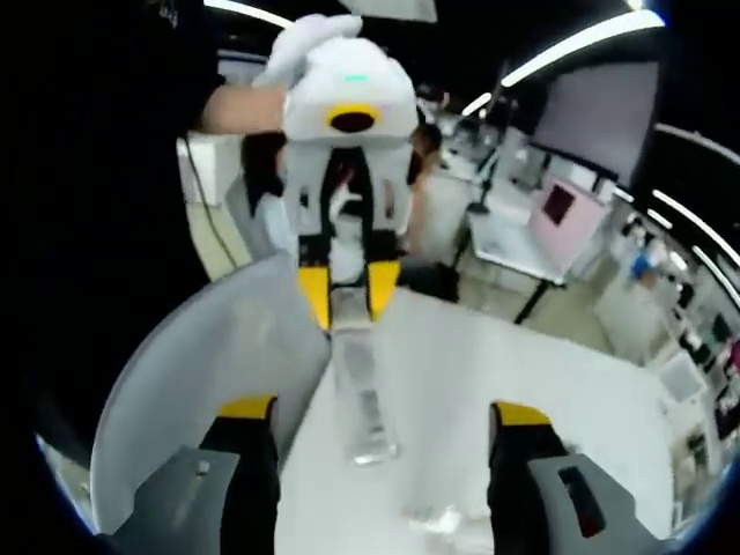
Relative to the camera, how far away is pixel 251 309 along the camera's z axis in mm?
258

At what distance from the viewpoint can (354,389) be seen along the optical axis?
0.128 meters

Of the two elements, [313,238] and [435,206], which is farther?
[435,206]

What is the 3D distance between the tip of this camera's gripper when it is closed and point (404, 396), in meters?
0.263

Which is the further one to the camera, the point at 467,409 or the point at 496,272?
the point at 496,272

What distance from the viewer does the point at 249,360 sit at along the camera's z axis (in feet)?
0.850

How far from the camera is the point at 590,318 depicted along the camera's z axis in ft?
6.640

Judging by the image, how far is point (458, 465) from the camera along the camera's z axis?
11.16 inches

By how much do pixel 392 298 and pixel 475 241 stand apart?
0.256 m

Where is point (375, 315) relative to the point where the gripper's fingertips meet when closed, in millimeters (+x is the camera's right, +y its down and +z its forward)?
(-18, -37, 50)

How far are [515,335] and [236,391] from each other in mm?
574

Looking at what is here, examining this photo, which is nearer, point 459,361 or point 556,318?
point 459,361

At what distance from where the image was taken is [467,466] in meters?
0.282

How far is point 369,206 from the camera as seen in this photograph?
16.3 centimetres

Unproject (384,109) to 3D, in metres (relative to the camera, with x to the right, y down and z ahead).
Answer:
(0.000, -0.087, 0.095)

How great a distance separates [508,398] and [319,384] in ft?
1.118

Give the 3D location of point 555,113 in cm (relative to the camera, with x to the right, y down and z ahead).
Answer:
(49.1, -50.6, 43.4)

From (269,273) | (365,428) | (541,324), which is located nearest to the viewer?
(365,428)

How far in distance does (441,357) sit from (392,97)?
425 mm

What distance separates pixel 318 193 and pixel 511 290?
228.3 centimetres

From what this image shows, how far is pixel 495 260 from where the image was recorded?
0.540 meters

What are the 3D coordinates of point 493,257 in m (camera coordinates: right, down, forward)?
(0.258, -0.078, 0.539)

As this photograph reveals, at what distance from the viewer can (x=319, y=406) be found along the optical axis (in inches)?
12.62

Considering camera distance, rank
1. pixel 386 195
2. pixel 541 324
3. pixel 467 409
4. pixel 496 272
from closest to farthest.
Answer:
pixel 386 195, pixel 467 409, pixel 541 324, pixel 496 272

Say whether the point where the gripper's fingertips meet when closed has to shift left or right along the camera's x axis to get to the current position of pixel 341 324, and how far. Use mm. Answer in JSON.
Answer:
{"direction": "left", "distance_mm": 40}

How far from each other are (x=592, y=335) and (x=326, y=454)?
269.8cm

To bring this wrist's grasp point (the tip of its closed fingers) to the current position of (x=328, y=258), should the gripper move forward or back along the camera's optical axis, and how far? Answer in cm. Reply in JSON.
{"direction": "forward", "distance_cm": 3.4}
